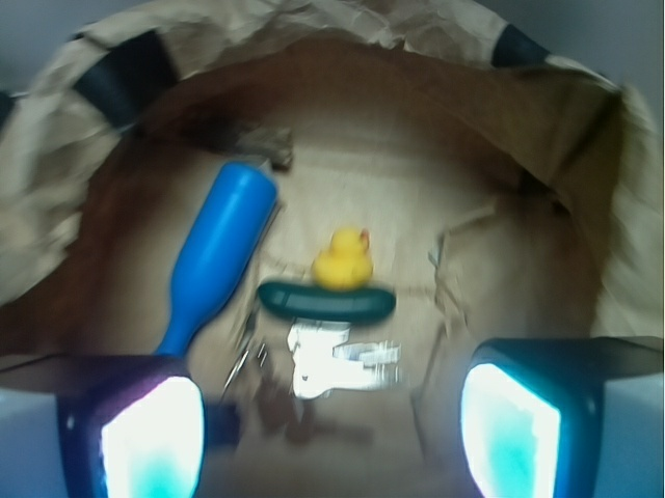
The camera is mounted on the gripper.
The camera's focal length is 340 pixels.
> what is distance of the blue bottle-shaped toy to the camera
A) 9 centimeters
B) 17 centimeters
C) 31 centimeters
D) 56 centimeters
B
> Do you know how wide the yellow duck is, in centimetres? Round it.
3 centimeters
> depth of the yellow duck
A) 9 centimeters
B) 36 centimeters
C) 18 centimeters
C
